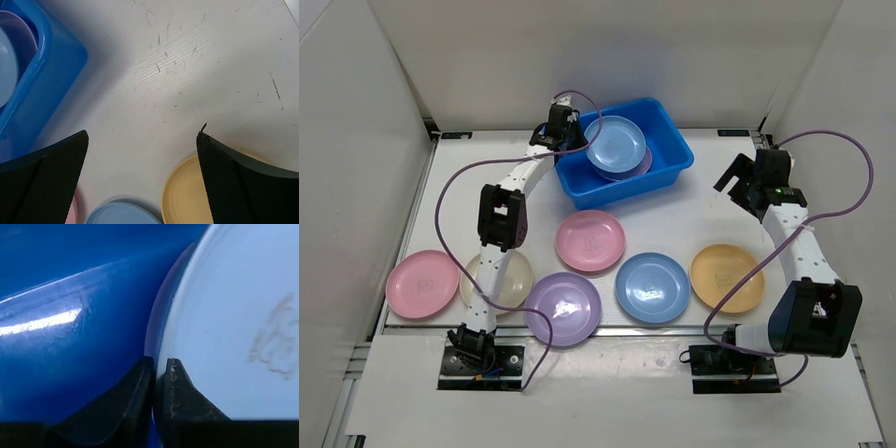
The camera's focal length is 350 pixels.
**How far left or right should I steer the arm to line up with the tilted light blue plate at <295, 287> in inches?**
right 2.8in

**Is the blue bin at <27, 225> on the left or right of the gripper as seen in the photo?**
left

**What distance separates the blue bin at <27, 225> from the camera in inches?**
5.4in

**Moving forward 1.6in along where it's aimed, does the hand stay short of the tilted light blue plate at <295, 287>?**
yes

